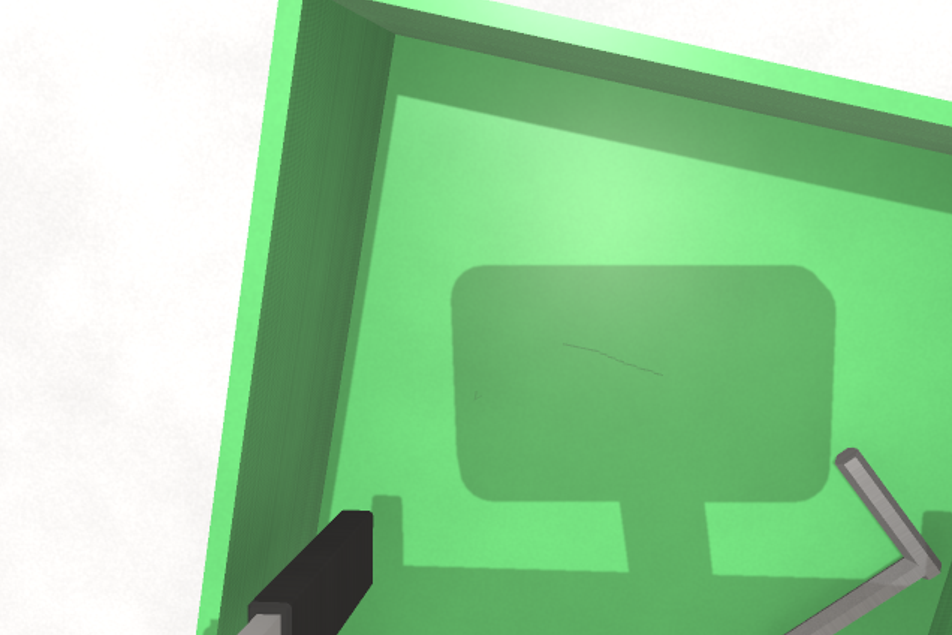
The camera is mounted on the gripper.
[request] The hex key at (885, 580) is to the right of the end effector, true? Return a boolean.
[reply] True
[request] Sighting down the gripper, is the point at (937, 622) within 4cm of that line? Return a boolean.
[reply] False
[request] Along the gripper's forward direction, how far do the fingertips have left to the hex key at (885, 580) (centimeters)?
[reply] ~2.0cm.
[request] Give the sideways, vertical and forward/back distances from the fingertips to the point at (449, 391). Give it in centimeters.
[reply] Left 4.2cm, then up 2.6cm, then forward 1.7cm.
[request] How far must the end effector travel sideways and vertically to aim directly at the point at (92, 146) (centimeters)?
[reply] Left 11.1cm, then up 7.5cm.
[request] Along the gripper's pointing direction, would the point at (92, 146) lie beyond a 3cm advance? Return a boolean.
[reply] False
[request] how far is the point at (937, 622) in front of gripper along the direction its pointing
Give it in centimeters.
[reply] ~2.3cm.
